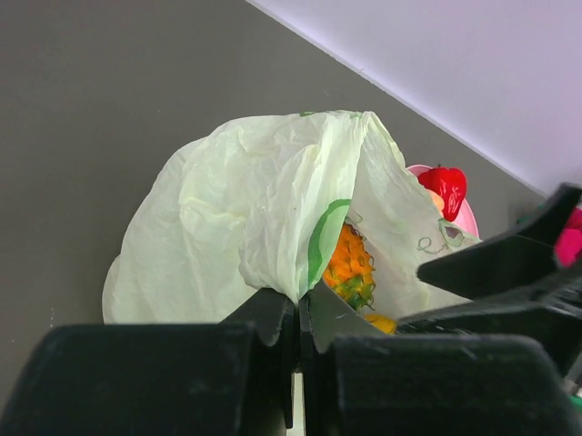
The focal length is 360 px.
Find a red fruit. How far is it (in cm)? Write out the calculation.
Location: (447, 182)
Endpoints: (434, 168), (460, 204)
Span in the image = sqrt((460 - 434)^2 + (204 - 168)^2) = 44 px
Real span: about 7.1 cm
Distance from the camera = focal length * real span / span in the image = 360 * 7.1 / 44 = 58.1 cm
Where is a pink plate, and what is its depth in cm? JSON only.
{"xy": [466, 213], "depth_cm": 63.5}
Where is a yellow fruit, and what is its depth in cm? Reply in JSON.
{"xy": [348, 272], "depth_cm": 35.5}
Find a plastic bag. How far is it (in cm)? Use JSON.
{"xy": [196, 240], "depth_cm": 17.9}
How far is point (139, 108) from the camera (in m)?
0.418
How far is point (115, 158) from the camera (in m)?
0.384
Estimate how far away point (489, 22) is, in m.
0.564
